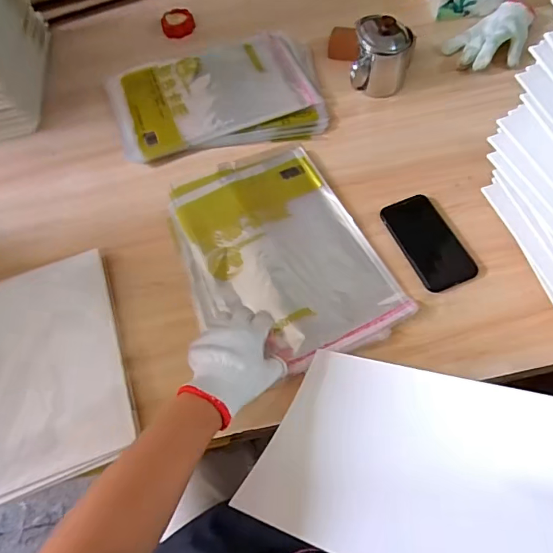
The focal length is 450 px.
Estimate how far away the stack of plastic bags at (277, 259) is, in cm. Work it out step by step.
Endpoints: (218, 170), (304, 370)
Physical size: about 31.2 cm
Apparent size = sqrt((304 - 218)^2 + (370 - 170)^2) = 218 px
Depth = focal length * physical size / apparent size = 450 * 31.2 / 218 = 64.4 cm
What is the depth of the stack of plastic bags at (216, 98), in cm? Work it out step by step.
Endpoints: (119, 129), (317, 77)
Physical size: about 36.1 cm
Apparent size = sqrt((317 - 119)^2 + (129 - 77)^2) = 205 px
Depth = focal length * physical size / apparent size = 450 * 36.1 / 205 = 79.2 cm
